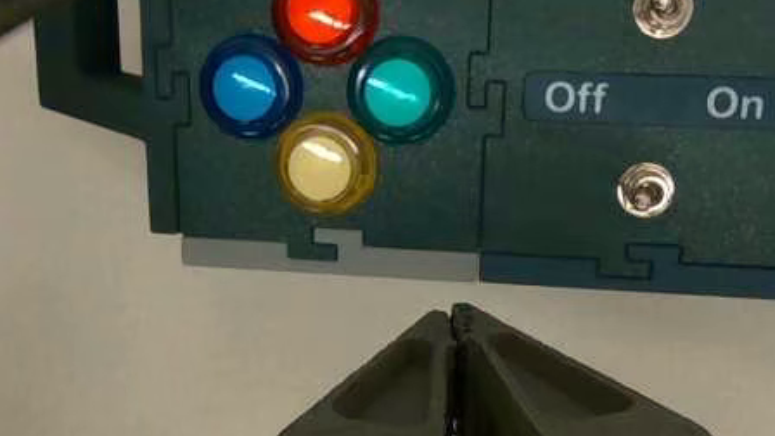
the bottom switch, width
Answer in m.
0.017 meters
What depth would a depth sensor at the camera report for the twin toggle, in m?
0.212 meters
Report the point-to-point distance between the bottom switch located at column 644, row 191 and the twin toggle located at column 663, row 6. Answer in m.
0.055 meters
